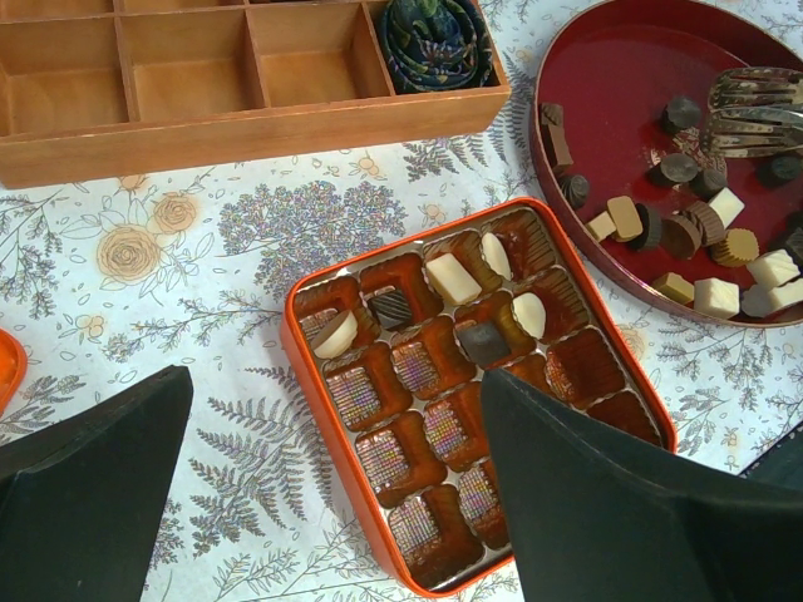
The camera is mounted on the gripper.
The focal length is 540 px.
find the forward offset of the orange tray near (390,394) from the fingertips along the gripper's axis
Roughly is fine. Approximately 0.09 meters
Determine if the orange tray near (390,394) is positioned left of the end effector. No
